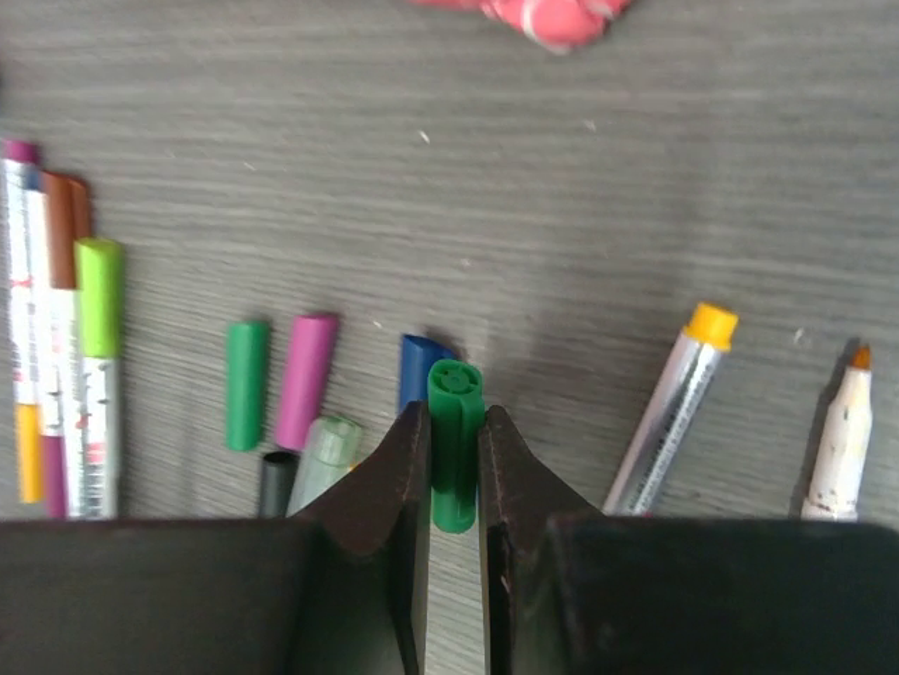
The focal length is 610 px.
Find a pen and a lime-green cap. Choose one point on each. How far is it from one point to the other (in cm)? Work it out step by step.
Pen: at (830, 499), depth ~ 12.3 cm
Lime-green cap: at (99, 252), depth ~ 20.6 cm
Gap across the image ~ 21.0 cm
Depth gap = 20.6 - 12.3 = 8.3 cm
Straight-line distance = sqrt(gap across the image**2 + depth gap**2) = sqrt(21.0**2 + 8.3**2) = 22.6 cm
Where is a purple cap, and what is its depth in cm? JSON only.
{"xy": [313, 326], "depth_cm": 17.1}
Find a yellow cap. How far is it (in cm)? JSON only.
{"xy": [711, 326], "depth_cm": 12.8}
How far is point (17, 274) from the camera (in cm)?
22.8
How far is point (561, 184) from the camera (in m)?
0.15
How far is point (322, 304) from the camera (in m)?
0.18
